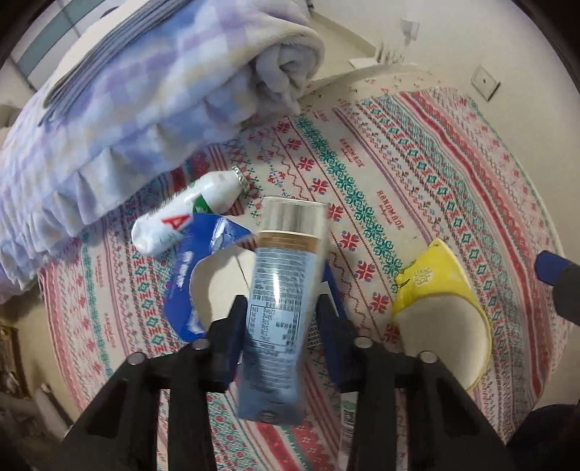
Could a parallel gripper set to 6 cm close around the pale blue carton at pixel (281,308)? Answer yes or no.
yes
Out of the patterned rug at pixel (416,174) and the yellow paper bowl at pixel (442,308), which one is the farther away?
The patterned rug is further away.
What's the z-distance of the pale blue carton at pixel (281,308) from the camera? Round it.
The pale blue carton at pixel (281,308) sits about 9 cm away.
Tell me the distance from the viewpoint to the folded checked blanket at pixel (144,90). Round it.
Depth: 13 cm.
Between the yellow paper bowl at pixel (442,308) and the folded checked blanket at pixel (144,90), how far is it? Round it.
My estimate is 27 cm.
